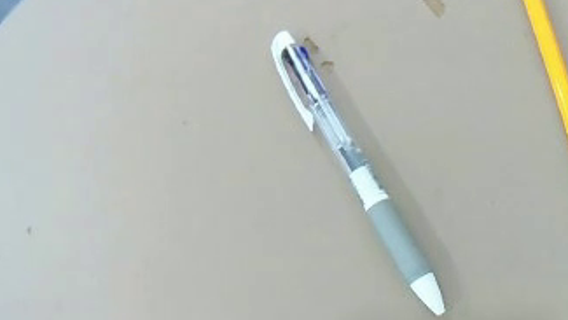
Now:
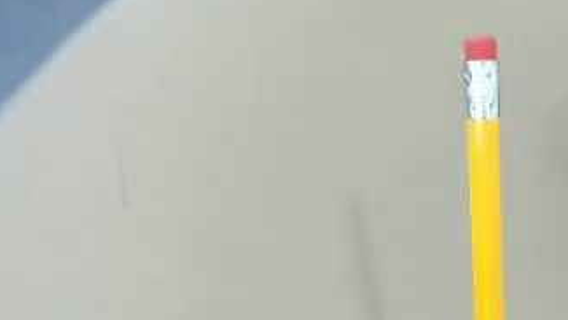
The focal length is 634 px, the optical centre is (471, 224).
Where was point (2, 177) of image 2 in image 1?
out of view
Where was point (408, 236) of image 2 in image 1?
out of view
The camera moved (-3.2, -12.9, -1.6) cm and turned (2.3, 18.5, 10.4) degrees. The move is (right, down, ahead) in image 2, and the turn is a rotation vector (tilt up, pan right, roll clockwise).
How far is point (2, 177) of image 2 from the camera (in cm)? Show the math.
Match in image 1: out of view, so can't triangulate
Depth ≈ 25.5 cm
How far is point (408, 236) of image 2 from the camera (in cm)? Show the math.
Match in image 1: out of view, so can't triangulate
Depth ≈ 28.3 cm
